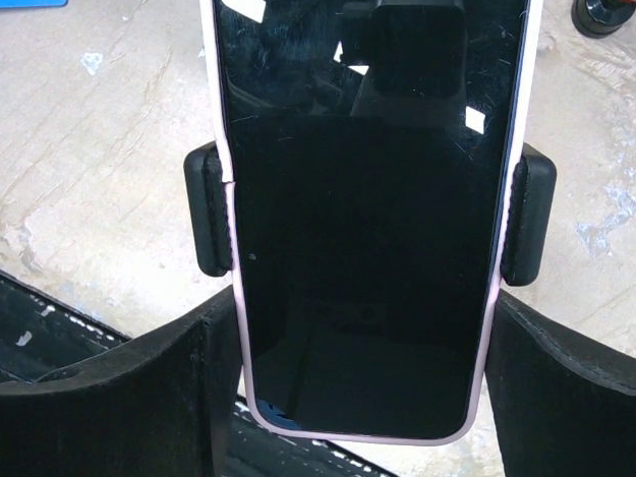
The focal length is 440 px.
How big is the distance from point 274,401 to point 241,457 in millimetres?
254

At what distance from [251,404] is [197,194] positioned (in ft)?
0.231

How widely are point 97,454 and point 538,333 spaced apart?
3.36 inches

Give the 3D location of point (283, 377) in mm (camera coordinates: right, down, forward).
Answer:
(-10, 43, 138)

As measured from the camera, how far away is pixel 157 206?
0.362 meters

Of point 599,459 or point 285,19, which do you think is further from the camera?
point 285,19

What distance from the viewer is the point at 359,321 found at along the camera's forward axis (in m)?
0.127

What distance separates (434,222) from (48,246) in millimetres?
354

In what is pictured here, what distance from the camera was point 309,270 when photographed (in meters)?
0.123

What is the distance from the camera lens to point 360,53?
0.101 m

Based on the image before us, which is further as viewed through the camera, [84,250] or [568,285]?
[84,250]

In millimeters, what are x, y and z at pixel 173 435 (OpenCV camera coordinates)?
(-29, 39, 91)

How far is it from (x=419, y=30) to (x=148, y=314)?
32.9 cm

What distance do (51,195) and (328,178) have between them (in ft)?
1.089

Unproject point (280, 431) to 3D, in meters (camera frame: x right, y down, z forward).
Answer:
(-0.012, 0.064, 0.147)

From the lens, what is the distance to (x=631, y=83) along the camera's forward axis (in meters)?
0.323

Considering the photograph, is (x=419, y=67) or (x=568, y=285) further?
(x=568, y=285)

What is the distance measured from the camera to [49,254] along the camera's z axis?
1.219 ft

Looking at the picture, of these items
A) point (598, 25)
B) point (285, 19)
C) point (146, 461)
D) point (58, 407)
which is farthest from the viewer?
point (598, 25)

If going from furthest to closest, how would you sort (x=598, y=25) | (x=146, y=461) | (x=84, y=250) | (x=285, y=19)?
(x=84, y=250) > (x=598, y=25) > (x=285, y=19) > (x=146, y=461)

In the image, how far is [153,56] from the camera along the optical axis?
0.357m

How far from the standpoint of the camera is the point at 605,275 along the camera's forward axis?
1.082 feet

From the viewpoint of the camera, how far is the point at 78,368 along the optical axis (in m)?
0.085
